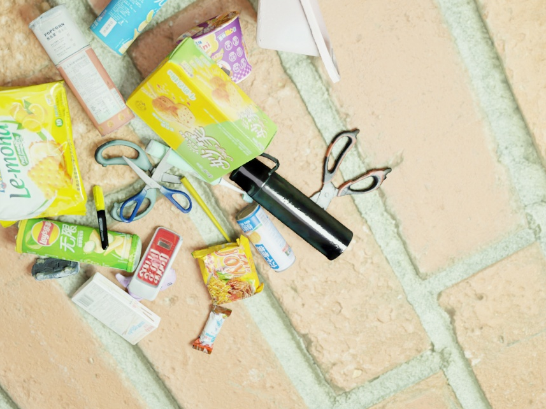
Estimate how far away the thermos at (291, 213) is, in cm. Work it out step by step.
Edge pixels: (246, 163), (343, 252)
True size parallel to the image plane: about 23.7 cm
Apparent size = sqrt((343 - 246)^2 + (252 - 163)^2) = 132 px
Focal length: about 580 px
Depth = focal length * true size / apparent size = 580 * 23.7 / 132 = 104.1 cm
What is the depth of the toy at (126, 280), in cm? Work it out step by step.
Edge pixels: (117, 280), (176, 274)
True size parallel to the image plane: about 11.4 cm
Apparent size = sqrt((176 - 117)^2 + (280 - 274)^2) = 59 px
Depth = focal length * true size / apparent size = 580 * 11.4 / 59 = 112.1 cm
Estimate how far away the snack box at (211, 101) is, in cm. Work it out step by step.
Edge pixels: (160, 62), (256, 157)
True size parallel to the image plane: about 22.3 cm
Apparent size = sqrt((256 - 160)^2 + (157 - 62)^2) = 135 px
Depth = focal length * true size / apparent size = 580 * 22.3 / 135 = 95.8 cm
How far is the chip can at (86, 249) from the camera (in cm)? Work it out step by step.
Edge pixels: (17, 232), (141, 254)
True size parallel to the image plane: about 23.0 cm
Apparent size = sqrt((141 - 17)^2 + (254 - 232)^2) = 126 px
Depth = focal length * true size / apparent size = 580 * 23.0 / 126 = 105.9 cm
